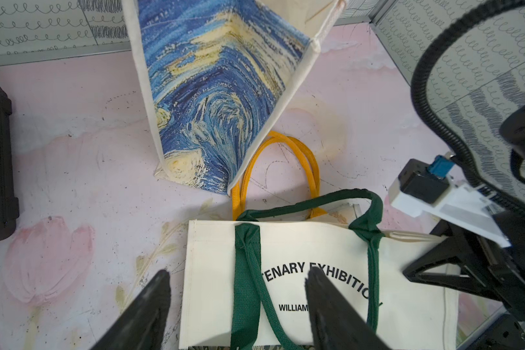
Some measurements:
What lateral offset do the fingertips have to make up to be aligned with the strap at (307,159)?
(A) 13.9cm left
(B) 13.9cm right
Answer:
B
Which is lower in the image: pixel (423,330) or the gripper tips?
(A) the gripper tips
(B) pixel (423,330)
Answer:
B
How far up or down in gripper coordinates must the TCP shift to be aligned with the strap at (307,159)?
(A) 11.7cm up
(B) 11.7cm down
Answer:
B
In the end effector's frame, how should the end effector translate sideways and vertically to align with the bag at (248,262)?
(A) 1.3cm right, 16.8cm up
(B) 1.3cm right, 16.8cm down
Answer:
B
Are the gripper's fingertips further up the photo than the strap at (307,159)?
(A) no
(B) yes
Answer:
A
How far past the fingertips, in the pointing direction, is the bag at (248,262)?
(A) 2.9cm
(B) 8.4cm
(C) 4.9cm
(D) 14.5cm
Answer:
D
